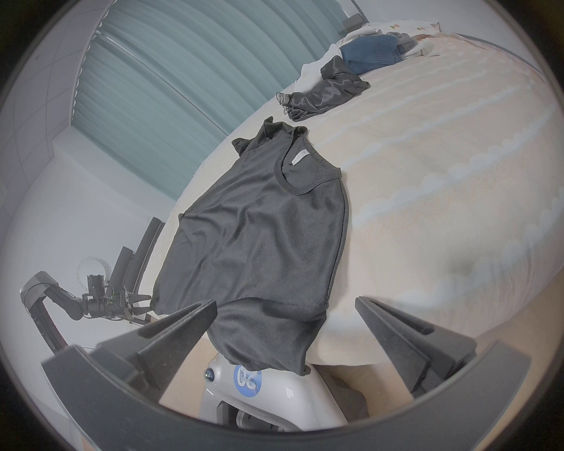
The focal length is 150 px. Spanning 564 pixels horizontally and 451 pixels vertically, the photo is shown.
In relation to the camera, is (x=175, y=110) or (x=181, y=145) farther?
(x=181, y=145)

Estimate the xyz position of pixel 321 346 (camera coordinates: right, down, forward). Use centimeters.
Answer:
(3.1, 9.5, 9.9)

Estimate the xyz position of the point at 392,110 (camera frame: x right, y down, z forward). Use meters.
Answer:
(0.159, -0.165, 0.155)

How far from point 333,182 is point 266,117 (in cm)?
62.7

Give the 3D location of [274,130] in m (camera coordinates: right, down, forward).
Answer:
(-0.018, -0.241, 0.348)

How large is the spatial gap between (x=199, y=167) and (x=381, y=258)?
1641 millimetres

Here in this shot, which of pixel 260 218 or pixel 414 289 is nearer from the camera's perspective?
pixel 414 289

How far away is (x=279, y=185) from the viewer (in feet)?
0.741

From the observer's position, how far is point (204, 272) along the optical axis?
0.244 m

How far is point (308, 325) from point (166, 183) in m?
2.813

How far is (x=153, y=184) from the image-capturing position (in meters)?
2.016

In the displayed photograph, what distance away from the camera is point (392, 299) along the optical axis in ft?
0.262

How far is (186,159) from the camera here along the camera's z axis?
1736 mm

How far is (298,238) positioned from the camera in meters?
0.153

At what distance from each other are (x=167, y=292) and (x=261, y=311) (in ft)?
1.191

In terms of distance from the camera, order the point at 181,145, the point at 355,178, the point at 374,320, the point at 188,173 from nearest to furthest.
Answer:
1. the point at 374,320
2. the point at 355,178
3. the point at 181,145
4. the point at 188,173

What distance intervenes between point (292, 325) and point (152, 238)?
8.688 feet

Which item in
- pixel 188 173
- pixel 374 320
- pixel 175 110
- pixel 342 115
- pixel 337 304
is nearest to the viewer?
pixel 374 320

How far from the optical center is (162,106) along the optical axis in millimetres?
1122

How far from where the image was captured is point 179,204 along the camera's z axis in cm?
96.5

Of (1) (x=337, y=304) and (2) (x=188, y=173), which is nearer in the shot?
(1) (x=337, y=304)

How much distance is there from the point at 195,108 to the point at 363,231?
1.921 meters

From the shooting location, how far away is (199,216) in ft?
1.341
